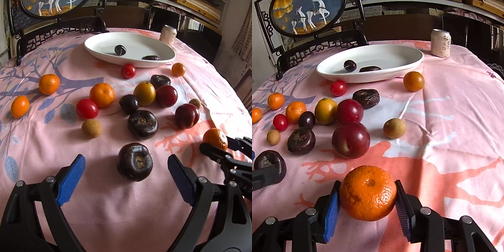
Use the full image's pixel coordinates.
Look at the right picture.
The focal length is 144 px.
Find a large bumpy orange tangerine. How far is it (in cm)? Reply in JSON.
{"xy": [368, 192], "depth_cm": 9.3}
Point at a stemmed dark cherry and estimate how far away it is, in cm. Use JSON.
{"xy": [350, 65], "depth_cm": 28.8}
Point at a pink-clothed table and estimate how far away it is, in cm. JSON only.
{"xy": [476, 135], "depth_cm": 14.8}
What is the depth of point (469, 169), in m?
0.125
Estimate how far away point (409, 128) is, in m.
0.175
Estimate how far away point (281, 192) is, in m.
0.144
